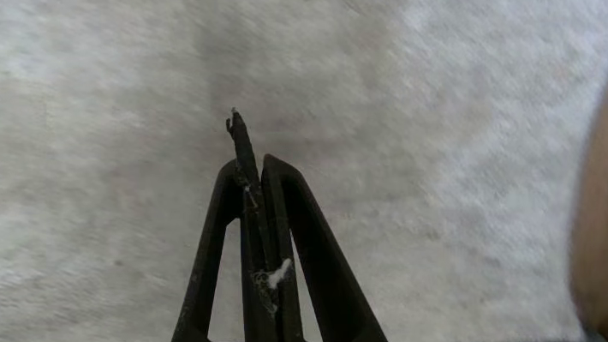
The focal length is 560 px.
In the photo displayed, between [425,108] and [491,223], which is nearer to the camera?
[425,108]

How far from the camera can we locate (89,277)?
0.349 metres

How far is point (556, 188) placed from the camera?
438 millimetres

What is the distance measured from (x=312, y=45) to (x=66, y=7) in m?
0.136

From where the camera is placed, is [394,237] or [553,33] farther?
[394,237]

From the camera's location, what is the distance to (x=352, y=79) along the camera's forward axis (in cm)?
34.4

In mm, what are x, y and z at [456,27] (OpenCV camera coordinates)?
(87, -84, 350)

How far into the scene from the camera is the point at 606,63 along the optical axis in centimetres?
39.7

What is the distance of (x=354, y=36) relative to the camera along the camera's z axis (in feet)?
1.085

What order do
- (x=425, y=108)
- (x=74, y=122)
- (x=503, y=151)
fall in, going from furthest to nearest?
1. (x=503, y=151)
2. (x=425, y=108)
3. (x=74, y=122)

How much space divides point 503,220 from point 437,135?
10.0 centimetres

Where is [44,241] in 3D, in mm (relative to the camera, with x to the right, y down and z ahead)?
(-163, 44, 326)

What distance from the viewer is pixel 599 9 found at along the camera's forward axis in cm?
37.6

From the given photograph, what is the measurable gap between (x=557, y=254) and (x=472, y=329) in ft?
0.290

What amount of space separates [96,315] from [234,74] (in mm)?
193

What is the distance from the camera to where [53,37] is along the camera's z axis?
10.73 inches

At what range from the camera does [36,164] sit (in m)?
0.300

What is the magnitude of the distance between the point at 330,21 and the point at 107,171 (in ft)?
0.508

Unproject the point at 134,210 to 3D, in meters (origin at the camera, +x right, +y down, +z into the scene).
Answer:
(-0.107, 0.025, 0.336)

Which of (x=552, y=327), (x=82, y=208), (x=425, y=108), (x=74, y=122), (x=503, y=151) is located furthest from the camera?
(x=552, y=327)

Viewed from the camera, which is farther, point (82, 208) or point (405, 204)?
point (405, 204)

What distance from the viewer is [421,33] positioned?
13.58 inches

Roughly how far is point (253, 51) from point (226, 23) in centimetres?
2.3
